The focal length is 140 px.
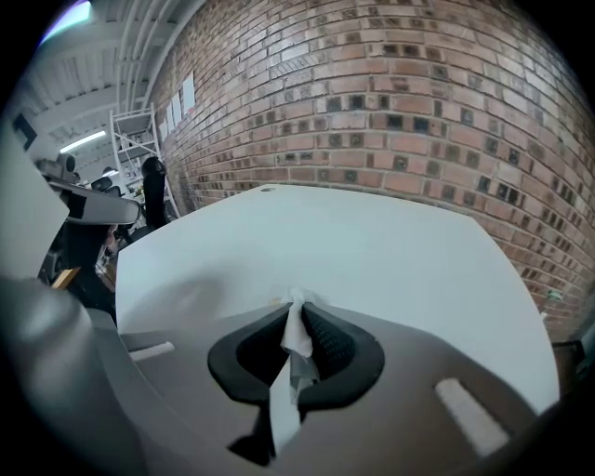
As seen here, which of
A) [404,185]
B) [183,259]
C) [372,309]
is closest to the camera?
[372,309]

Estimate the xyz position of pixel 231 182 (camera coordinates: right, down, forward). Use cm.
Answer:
(-41.8, -31.8, 77.2)

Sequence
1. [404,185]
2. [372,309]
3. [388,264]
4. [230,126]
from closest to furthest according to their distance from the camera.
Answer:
[372,309] < [388,264] < [404,185] < [230,126]

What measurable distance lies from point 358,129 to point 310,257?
423 mm

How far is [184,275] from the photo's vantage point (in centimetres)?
15.8

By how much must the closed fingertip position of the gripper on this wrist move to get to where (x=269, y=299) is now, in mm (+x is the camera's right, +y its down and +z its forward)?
(-25, 14, 28)

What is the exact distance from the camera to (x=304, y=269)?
165mm

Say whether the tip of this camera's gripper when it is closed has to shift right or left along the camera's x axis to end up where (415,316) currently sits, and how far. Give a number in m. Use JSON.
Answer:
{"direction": "right", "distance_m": 0.115}

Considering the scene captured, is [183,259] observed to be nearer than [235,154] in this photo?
Yes

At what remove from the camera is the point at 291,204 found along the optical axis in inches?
14.10

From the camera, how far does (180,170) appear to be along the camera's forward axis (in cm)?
111.0

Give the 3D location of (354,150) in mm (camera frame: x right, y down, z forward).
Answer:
(174, -270, 389)

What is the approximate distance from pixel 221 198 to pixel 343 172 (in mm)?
845

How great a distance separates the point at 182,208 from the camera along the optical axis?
1564 mm

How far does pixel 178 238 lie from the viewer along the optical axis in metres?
0.24

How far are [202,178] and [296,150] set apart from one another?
893 mm

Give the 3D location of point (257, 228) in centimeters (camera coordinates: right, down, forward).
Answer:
(-8.0, -1.3, 25.9)

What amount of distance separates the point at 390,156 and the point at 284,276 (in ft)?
1.46

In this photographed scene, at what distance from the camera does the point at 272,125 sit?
476 millimetres

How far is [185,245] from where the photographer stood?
21.9 centimetres

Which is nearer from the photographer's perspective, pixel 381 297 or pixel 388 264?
pixel 381 297

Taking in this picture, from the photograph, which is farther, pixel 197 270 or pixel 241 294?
pixel 197 270

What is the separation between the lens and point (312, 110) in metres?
0.38

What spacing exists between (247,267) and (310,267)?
3.17 inches

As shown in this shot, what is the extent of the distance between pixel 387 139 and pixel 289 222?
14.95 inches

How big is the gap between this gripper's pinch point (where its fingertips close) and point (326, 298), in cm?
4.3

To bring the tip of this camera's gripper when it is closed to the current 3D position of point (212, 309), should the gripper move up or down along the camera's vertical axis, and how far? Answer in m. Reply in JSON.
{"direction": "down", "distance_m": 0.023}
